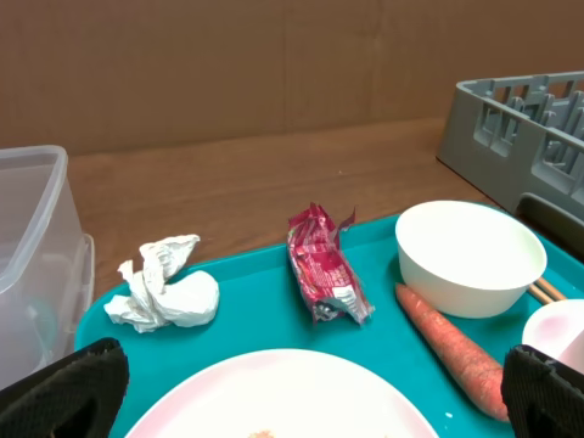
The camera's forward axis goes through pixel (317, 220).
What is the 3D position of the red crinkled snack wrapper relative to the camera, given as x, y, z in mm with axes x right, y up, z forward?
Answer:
13, -60, 322
